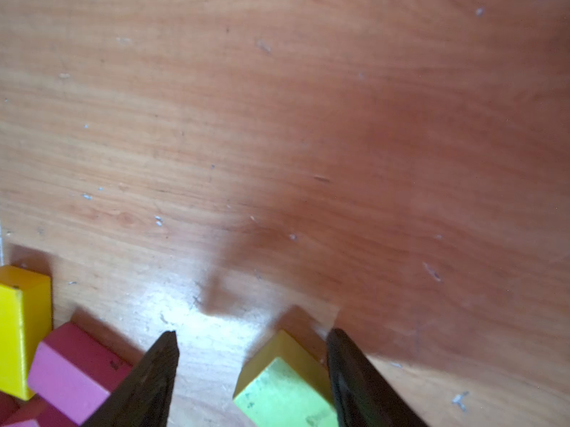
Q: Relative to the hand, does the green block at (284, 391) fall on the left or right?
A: right
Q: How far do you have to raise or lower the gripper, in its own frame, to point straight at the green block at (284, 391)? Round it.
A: down: 1 cm
